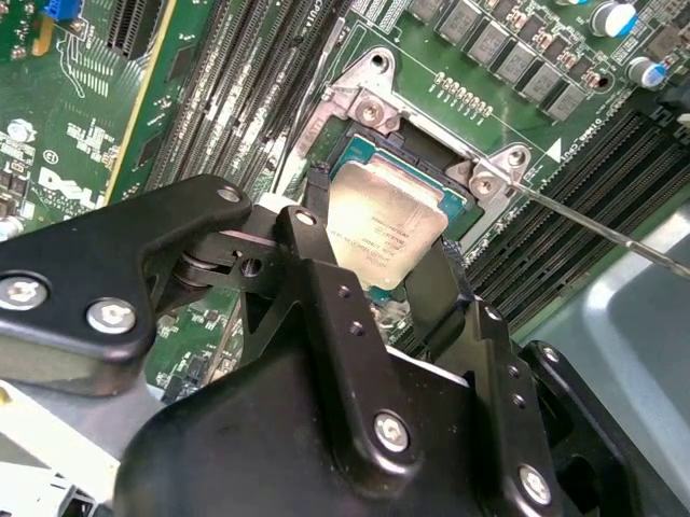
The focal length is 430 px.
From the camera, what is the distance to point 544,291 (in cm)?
17.3

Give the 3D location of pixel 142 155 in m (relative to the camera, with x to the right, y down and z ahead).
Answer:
(-0.061, -0.031, 0.130)

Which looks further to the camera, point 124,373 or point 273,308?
point 273,308

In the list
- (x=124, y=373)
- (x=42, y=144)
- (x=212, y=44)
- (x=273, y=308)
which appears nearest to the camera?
(x=124, y=373)

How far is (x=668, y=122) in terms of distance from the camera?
12.3cm

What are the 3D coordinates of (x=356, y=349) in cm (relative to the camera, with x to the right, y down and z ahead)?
(0.2, 1.6, 7.3)

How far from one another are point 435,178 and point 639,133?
6.6cm

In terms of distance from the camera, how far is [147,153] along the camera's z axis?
0.433 ft

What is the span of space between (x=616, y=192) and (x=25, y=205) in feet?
0.716

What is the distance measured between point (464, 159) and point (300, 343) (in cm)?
9.4

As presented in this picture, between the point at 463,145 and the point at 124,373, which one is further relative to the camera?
the point at 463,145

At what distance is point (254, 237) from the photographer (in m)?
0.104

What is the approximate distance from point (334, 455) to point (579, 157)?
131 mm

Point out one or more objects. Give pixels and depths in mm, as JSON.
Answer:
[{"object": "cpu", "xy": [394, 210], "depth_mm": 145}]

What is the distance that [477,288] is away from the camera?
0.174 m

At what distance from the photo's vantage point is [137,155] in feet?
0.411

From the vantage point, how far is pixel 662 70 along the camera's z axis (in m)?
0.121

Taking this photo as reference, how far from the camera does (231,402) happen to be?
61mm
